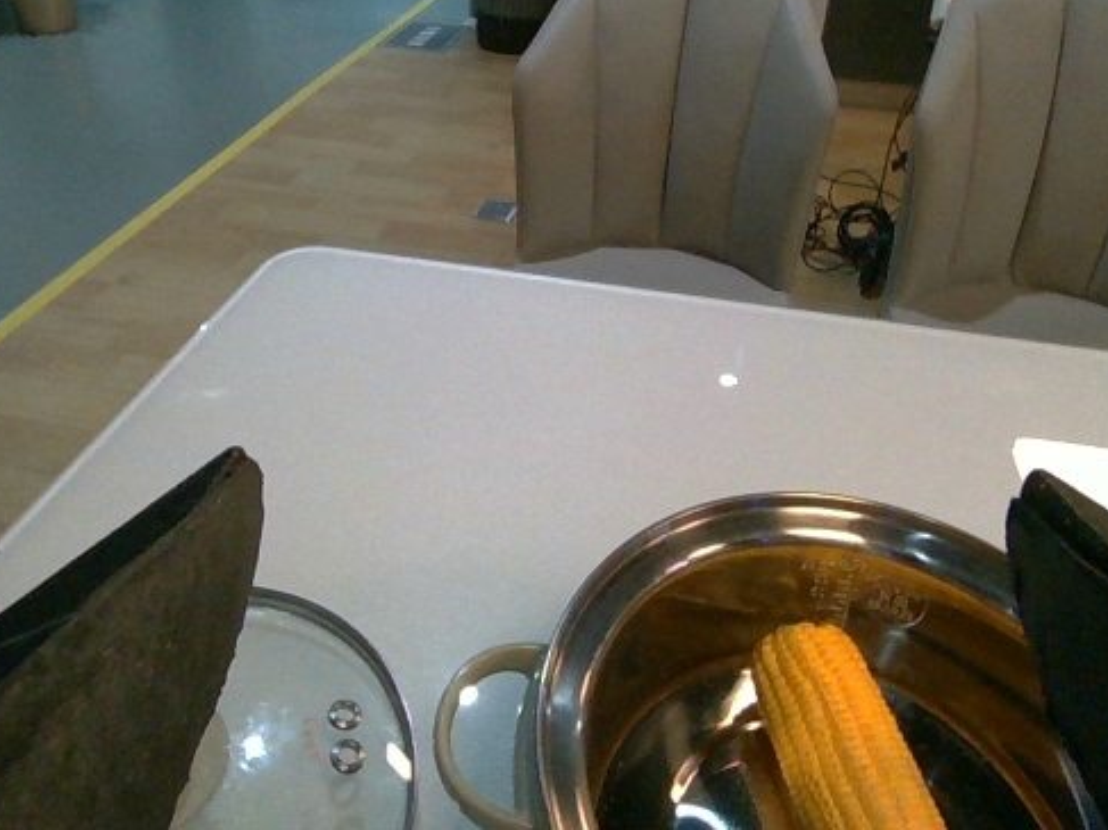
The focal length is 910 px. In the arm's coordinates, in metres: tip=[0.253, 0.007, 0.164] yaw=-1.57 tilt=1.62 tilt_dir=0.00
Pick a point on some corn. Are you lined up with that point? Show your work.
Corn: at (847, 762)
Spot straight below the gripper: below the picture
Offset right in the picture ≈ 0.116 m
Offset up in the picture ≈ 0.147 m
Picture right, in the arm's axes = (cos(yaw), sin(yaw)) = (cos(-1.57), sin(-1.57)) = (0.001, -1.000)
Picture up, in the arm's axes = (-sin(yaw), cos(yaw)) = (1.000, 0.001)
Move = offset right × picture right + offset up × picture up = 0.116 × (0.001, -1.000) + 0.147 × (1.000, 0.001) = (0.147, -0.116) m
Goal = tip + move = (0.253, 0.007) + (0.147, -0.116) = (0.400, -0.109) m
Length of the move = √(0.147² + (-0.116)²) = 0.187 m
Lined up (within 0.02 m)? 0.187 ≥ 0.02, so no
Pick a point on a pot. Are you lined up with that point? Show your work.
Pot: at (638, 721)
Spot straight below the gripper: below the picture
Offset right in the picture ≈ 0.039 m
Offset up in the picture ≈ 0.179 m
Picture right, in the arm's axes = (cos(yaw), sin(yaw)) = (cos(-1.57), sin(-1.57)) = (0.001, -1.000)
Picture up, in the arm's axes = (-sin(yaw), cos(yaw)) = (1.000, 0.001)
Move = offset right × picture right + offset up × picture up = 0.039 × (0.001, -1.000) + 0.179 × (1.000, 0.001) = (0.179, -0.039) m
Goal = tip + move = (0.253, 0.007) + (0.179, -0.039) = (0.432, -0.032) m
Length of the move = √(0.179² + (-0.039)²) = 0.183 m
Lined up (within 0.02 m)? 0.183 ≥ 0.02, so no
